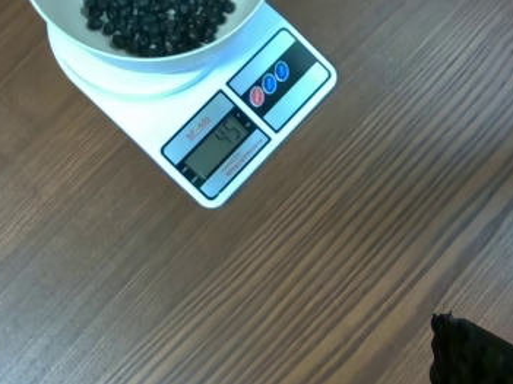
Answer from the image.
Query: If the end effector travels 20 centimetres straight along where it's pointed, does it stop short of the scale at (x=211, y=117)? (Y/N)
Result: Y
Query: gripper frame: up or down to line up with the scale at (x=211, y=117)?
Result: down
